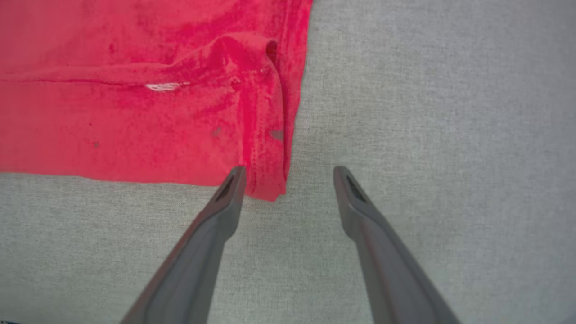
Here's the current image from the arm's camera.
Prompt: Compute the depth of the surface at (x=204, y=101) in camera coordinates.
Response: 5.4 in

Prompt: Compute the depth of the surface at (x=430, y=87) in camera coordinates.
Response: 5.9 in

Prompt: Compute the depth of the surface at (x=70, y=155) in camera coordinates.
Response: 5.3 in

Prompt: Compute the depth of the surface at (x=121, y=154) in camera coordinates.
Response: 5.4 in

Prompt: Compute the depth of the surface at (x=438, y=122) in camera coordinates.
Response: 5.9 in

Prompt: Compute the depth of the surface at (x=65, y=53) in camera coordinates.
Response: 5.4 in

